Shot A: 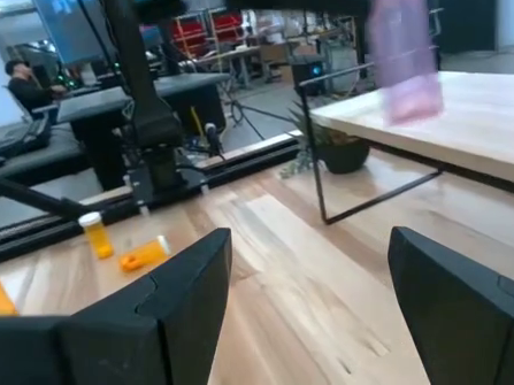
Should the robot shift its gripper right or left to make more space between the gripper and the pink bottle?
left
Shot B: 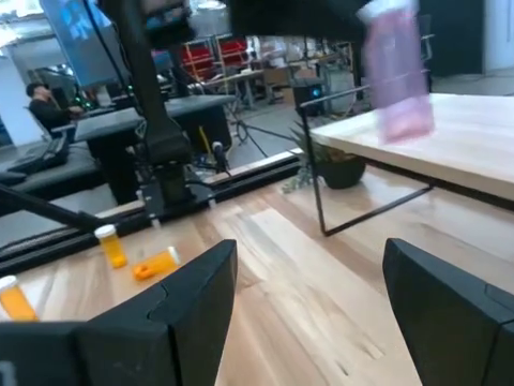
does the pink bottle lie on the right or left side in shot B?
right
